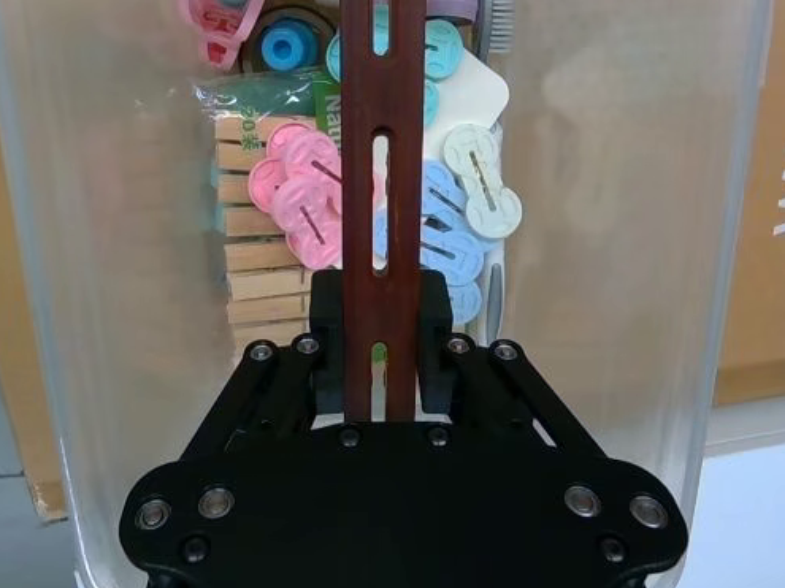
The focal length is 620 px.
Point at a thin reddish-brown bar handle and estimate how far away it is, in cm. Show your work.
Location: (381, 86)
Endpoints: (341, 132), (421, 132)
Size in pixels = 421 - 341 = 80 px
Physical size ≈ 1.9 cm
Distance = focal length * physical size / size in pixels = 620 * 1.9 / 80 = 14.7 cm
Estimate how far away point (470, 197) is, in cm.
27.1
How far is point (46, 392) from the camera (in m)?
0.346
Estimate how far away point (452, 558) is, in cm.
10.0
